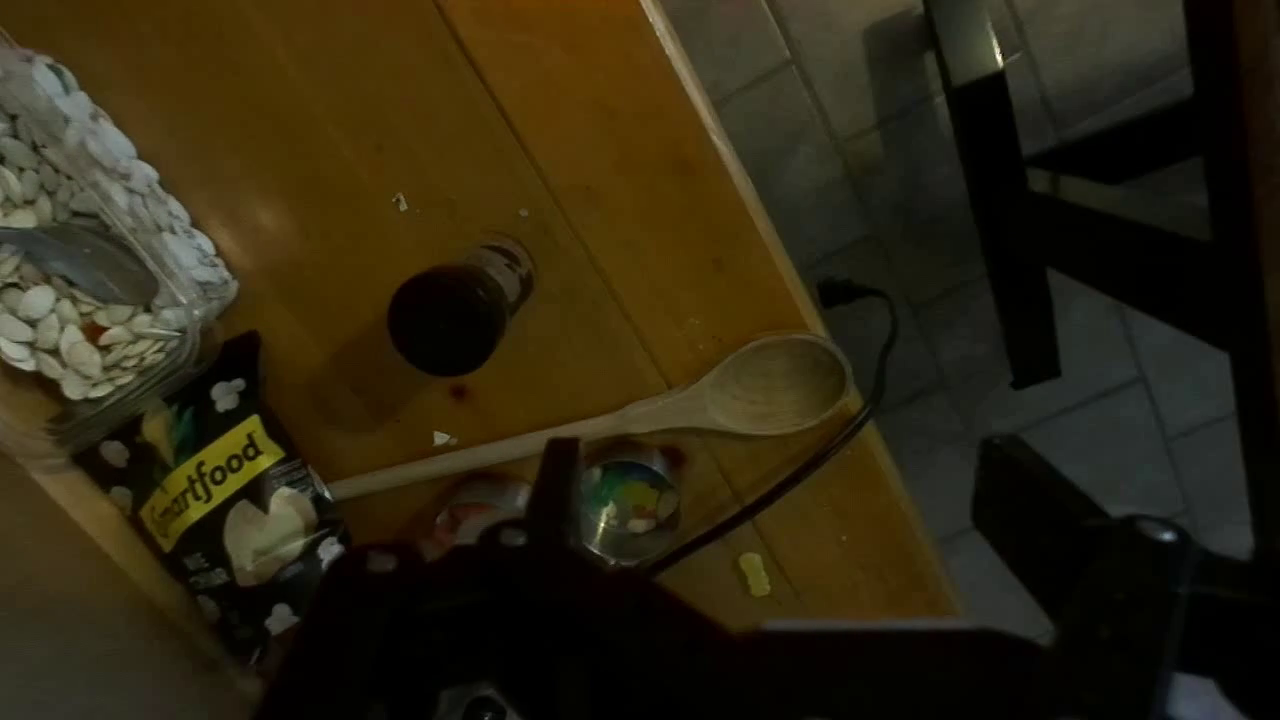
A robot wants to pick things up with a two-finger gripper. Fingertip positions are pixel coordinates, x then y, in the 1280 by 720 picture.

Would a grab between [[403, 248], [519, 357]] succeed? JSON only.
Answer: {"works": true}

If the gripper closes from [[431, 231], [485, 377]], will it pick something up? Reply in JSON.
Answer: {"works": true}

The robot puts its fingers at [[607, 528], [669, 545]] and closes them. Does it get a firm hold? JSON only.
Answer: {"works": false, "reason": "finger_hits_object"}

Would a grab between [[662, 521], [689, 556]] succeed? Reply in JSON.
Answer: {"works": false, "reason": "off_balance"}

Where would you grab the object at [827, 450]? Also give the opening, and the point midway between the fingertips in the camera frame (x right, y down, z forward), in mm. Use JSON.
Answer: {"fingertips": [[729, 451], [777, 525]], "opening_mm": 54, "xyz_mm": [60, 69, 406]}

